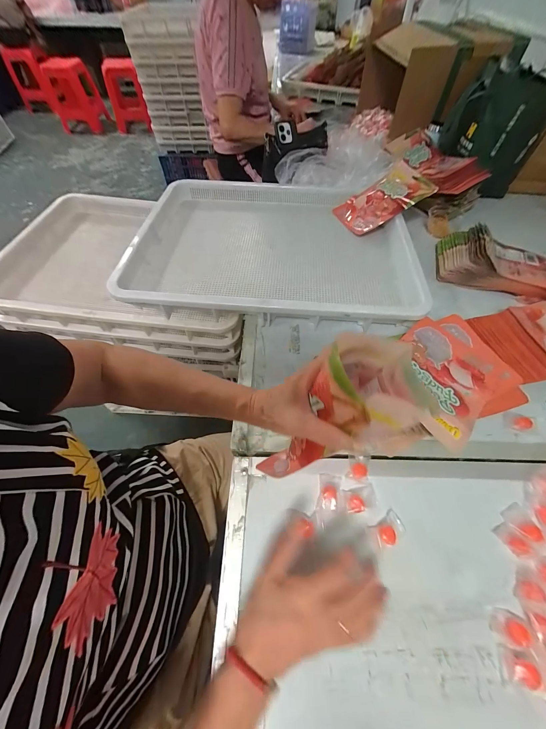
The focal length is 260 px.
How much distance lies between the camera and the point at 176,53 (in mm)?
1232

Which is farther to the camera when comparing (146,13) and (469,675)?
(146,13)

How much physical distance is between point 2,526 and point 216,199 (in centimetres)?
86.7

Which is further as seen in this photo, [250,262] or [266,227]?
[266,227]

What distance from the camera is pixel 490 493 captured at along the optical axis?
0.38 m

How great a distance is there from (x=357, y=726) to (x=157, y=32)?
2149mm

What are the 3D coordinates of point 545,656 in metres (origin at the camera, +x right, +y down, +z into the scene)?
(0.305, 0.326, 0.293)

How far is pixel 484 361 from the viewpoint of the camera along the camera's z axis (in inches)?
17.89

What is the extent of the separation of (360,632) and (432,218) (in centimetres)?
92.7

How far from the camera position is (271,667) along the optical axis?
0.773 feet

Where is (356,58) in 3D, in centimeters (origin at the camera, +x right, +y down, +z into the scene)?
(39.3, -143.4, 122.6)

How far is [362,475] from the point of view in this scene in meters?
0.38

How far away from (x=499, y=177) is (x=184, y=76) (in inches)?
59.40

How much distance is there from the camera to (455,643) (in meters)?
0.30

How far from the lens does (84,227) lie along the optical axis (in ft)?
2.73

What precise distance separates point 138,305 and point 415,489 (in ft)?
2.00

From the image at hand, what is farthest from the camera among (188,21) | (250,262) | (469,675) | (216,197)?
(188,21)

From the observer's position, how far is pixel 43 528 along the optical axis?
0.589 ft

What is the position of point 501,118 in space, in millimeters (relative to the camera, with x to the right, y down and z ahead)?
(622, -669, 712)

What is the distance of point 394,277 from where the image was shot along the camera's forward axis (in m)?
0.78

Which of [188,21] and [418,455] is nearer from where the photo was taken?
[418,455]

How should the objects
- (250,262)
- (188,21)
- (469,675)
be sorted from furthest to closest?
1. (188,21)
2. (250,262)
3. (469,675)

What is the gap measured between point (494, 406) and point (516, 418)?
0.06m
